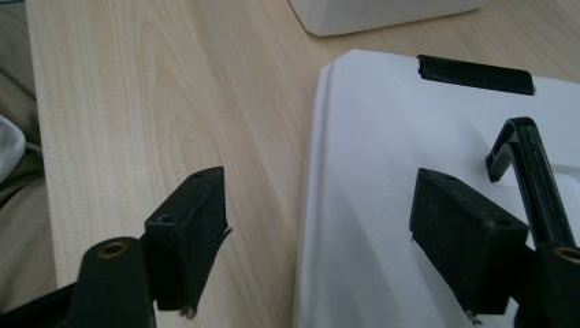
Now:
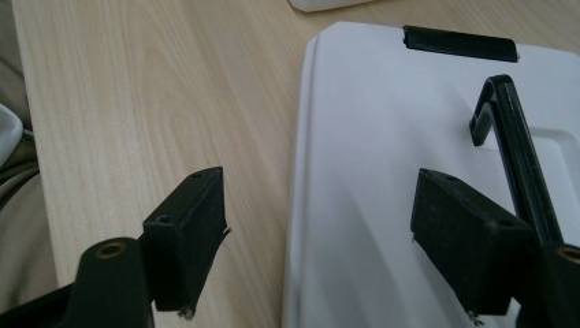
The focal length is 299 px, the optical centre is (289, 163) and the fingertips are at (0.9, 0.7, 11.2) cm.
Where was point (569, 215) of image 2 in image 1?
out of view
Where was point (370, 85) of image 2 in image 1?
[384, 116]
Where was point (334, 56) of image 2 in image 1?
[349, 85]
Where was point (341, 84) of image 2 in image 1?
[355, 113]
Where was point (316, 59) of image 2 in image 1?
[330, 86]
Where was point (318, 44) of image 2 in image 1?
[332, 71]
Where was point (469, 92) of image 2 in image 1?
[485, 125]
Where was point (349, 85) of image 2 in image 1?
[364, 115]
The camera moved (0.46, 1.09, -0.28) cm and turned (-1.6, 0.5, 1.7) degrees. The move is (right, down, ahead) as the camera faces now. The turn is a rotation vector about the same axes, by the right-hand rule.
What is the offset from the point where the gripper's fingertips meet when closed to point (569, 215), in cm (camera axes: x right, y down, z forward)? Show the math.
Match in image 1: out of view, so can't triangulate
Estimated depth: about 14.2 cm
Right of the camera: about 13.5 cm
Down from the camera: about 2.5 cm
From the fingertips = (right, down, depth) - fingertips = (13.5, 2.5, 14.2) - (0.9, 0.7, 11.2) = (12.6, 1.8, 3.0) cm
Is that point where the fingertips would close? no
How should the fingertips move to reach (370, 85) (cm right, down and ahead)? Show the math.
Match in image 1: (384, 116)
Lens distortion: small
With the camera's turn undone = (384, 116) rotated by (1.6, -0.5, -1.7) degrees = (380, 105)
Parallax in y = 105 - 85 = 20 px
Pixels from centre = 105 - 163 = -58 px
Depth = (focal length * move down - pixels from centre * move ahead) / parallax = (299 * 1.09 - (-58) * (-0.28)) / 20 = (325.91 - 16.24) / 20 = 309.67 / 20 = 15.5 cm
Right of the camera = (x - centre x) * depth / focal length = (370 - 289) * 15.5 / 299 = 4.2 cm
Down from the camera = (y - centre y) * depth / focal length = (85 - 163) * 15.5 / 299 = -4.0 cm
From the fingertips = (right, down, depth) - fingertips = (4.2, -4.0, 15.5) - (0.9, 0.7, 11.2) = (3.3, -4.7, 4.3) cm
Is that point where the fingertips would close? no
